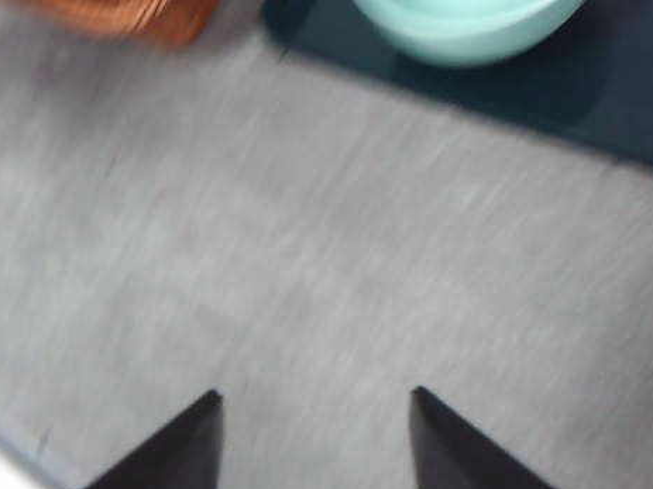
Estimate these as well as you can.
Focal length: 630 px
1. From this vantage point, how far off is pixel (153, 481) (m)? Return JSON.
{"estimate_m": 0.09}
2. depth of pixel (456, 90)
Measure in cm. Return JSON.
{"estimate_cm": 32}
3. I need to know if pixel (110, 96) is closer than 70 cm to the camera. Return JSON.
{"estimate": true}
